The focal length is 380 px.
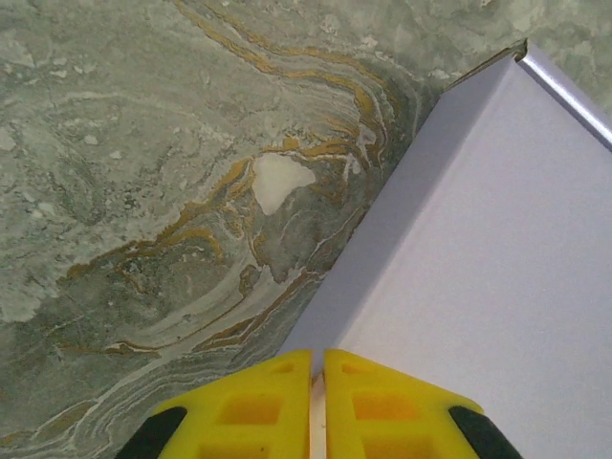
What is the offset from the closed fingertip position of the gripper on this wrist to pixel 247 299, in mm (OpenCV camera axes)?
(-22, -12, 31)

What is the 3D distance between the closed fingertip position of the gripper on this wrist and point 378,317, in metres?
0.021

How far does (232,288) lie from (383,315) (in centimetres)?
5.0

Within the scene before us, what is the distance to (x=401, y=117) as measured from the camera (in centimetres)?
13.9

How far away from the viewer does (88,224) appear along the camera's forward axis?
10.1cm

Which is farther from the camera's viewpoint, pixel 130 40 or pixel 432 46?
pixel 432 46

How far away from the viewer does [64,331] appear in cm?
10.3

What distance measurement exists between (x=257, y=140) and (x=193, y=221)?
32 millimetres

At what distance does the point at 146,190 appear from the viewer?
0.106m

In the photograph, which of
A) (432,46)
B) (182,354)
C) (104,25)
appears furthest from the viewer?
(432,46)

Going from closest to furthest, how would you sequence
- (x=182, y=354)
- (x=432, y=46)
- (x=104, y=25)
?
(x=104, y=25) < (x=182, y=354) < (x=432, y=46)

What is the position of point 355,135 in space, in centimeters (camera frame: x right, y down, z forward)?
(1.6, -3.3, 13.2)

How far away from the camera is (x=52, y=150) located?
9.5 centimetres

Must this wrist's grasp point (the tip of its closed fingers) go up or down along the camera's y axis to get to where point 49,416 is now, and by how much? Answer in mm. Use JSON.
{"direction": "down", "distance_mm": 17}

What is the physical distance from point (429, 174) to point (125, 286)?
94mm

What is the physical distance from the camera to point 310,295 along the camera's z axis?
0.439 feet

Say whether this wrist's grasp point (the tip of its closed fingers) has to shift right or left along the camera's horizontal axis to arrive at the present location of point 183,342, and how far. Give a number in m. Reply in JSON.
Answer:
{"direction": "left", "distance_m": 0.041}

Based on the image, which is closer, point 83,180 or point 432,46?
point 83,180

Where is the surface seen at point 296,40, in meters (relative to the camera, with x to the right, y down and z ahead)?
(-0.004, -0.060, 0.118)

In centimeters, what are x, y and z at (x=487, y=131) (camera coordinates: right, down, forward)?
(5.0, -2.8, 10.5)

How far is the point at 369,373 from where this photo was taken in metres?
0.076

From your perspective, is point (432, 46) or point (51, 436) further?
point (432, 46)

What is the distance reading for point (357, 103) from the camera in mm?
130

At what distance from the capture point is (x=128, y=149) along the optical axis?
10.3 centimetres

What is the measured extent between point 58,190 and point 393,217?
0.093 metres

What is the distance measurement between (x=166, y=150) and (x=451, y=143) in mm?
82
